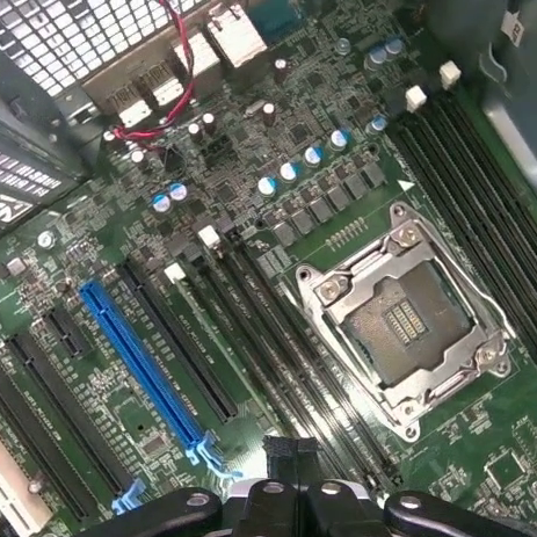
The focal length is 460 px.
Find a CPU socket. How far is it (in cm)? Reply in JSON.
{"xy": [400, 313], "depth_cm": 22.6}
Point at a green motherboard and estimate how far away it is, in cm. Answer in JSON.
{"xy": [251, 370], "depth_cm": 22.2}
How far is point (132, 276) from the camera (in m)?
0.211
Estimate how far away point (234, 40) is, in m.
0.193
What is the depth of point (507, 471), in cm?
23.2
